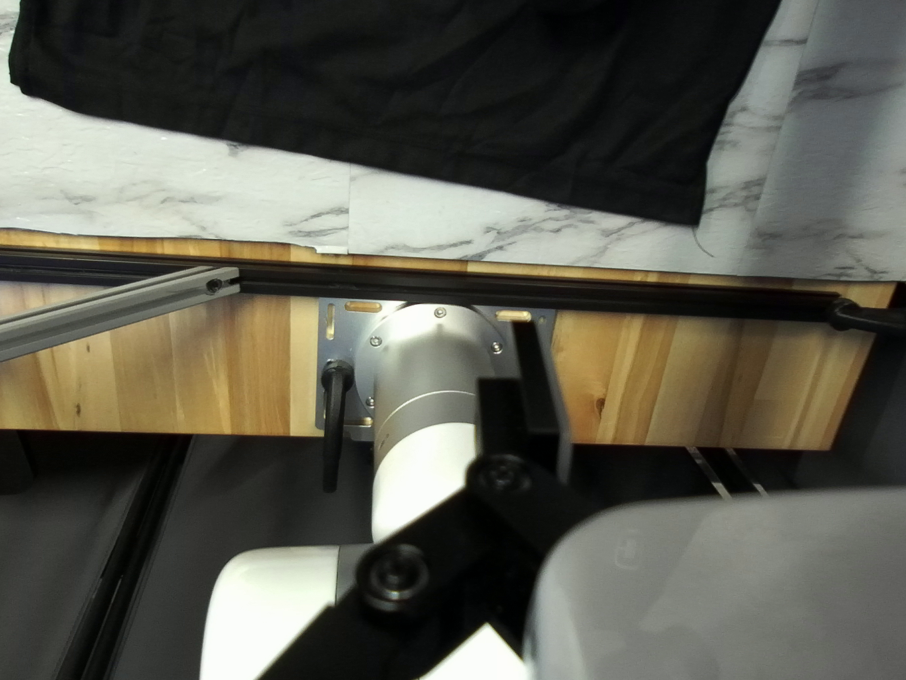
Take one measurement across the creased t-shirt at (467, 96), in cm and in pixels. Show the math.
True span ≈ 46.1 cm
Endpoints: (37, 96), (732, 96)
Span in pixels = 732 - 37 = 695 px
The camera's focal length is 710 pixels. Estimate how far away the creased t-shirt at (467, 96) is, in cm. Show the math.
Depth = focal length * true span / span in pixels = 710 * 46.1 / 695 = 47.1 cm
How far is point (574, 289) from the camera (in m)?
0.549
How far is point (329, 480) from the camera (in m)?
0.586
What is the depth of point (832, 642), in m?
0.064
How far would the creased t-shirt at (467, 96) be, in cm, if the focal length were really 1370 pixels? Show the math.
Depth = focal length * true span / span in pixels = 1370 * 46.1 / 695 = 90.9 cm
